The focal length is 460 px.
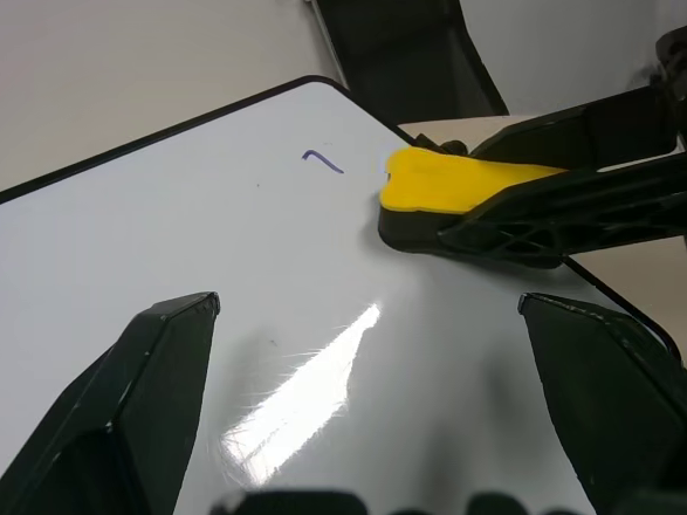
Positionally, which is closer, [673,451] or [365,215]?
[673,451]

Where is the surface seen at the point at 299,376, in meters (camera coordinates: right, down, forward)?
(-0.012, 0.033, 0.128)

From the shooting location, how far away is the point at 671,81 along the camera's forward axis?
0.137m

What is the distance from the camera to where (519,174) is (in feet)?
0.539

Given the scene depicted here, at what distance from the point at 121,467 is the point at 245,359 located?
0.069m

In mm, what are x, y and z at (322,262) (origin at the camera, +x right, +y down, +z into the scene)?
(-7, 2, 163)

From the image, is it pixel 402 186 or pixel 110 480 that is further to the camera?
pixel 402 186

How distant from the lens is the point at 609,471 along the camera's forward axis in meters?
0.073

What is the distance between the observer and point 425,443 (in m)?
0.120

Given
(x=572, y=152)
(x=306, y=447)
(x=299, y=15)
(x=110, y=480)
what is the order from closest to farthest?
(x=110, y=480)
(x=306, y=447)
(x=572, y=152)
(x=299, y=15)

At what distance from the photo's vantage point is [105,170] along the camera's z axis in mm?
161

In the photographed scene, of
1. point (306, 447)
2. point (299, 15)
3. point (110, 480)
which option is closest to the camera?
point (110, 480)

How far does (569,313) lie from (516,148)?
9.3cm

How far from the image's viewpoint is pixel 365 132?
214 mm

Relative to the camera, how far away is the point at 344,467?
0.114m

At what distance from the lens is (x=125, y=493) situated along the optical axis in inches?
2.48

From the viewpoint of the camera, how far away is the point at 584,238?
14.2cm

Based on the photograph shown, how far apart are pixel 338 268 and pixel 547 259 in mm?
70

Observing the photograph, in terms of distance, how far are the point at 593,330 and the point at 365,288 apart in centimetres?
8.8

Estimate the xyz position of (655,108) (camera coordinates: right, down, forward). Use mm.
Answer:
(95, -46, 143)

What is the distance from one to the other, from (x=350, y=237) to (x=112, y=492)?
0.125m

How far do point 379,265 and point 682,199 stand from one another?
90 millimetres

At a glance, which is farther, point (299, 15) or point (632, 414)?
point (299, 15)
